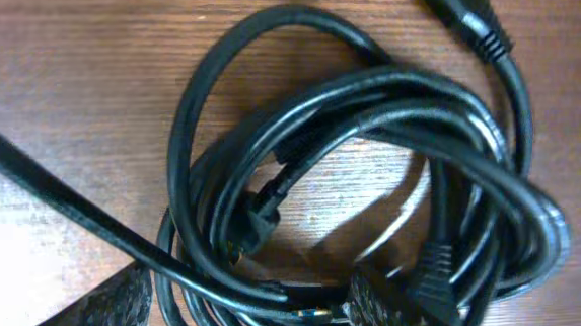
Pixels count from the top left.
1. If this photo were flipped upside down, would the coil near (338, 163) appear above the small connector near (257, 219)?
no
2. Does nudging the moulded plug near (459, 12) on its right side, as the camera sees it, move it closer or farther, relative to the small connector near (257, 219)?
closer
